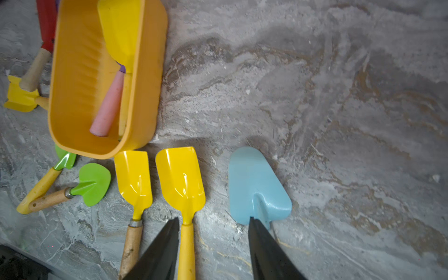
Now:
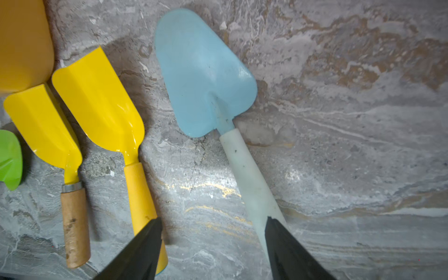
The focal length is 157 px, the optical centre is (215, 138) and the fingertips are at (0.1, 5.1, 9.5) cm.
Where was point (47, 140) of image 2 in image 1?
[128, 183]
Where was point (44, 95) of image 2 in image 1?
[146, 159]
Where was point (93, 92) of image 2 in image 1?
[176, 167]
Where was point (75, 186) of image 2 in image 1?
[139, 223]
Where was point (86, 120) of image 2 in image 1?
[165, 184]
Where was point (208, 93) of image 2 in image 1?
[255, 195]
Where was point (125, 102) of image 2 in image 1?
[197, 182]
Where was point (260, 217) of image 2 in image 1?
out of view
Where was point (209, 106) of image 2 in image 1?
[255, 206]
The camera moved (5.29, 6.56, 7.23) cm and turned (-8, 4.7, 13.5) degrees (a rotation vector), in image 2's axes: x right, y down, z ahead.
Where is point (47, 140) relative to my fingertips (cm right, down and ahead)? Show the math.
Match in image 1: (128, 183)
Lens distortion: small
With the camera's turn undone = (128, 183) rotated by (8, -4.7, -13.5) degrees = (125, 182)
Shift in x = 125 − 47 = 78 px
Pixels from centre = 125 − 215 = -90 px
Depth = (focal length × move right − pixels from centre × move ahead) / shift = (157 × 5.29 − (-90) × 7.23) / 78 = (830.53 − (-650.7)) / 78 = 1481.23 / 78 = 19.0 cm
Right of the camera = (x − centre x) × depth / focal length = (47 − 215) × 19.0 / 157 = -20.3 cm
Down from the camera = (y − centre y) × depth / focal length = (140 − 138) × 19.0 / 157 = 0.2 cm
From the fingertips = (right, down, depth) − fingertips = (-20.3, 0.2, 19.0) − (0.1, 5.1, 9.5) = (-20.4, -4.9, 9.5) cm
Would the fingertips close on that exact spot? no
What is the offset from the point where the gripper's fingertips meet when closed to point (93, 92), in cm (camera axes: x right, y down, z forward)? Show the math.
Match in image 1: (176, 167)
Lens distortion: small
With the camera's turn undone = (176, 167) rotated by (8, -4.7, -13.5) degrees = (168, 155)
Shift in x = 168 − 93 = 75 px
Pixels from centre = 168 − 215 = -47 px
Depth = (focal length × move right − pixels from centre × move ahead) / shift = (157 × 5.29 − (-47) × 7.23) / 75 = (830.53 − (-339.81)) / 75 = 1170.34 / 75 = 15.6 cm
Right of the camera ≈ -12.1 cm
Down from the camera ≈ -4.3 cm
From the fingertips = (right, down, depth) − fingertips = (-12.1, -4.3, 15.6) − (0.1, 5.1, 9.5) = (-12.2, -9.4, 6.1) cm
Would the fingertips close on that exact spot? no
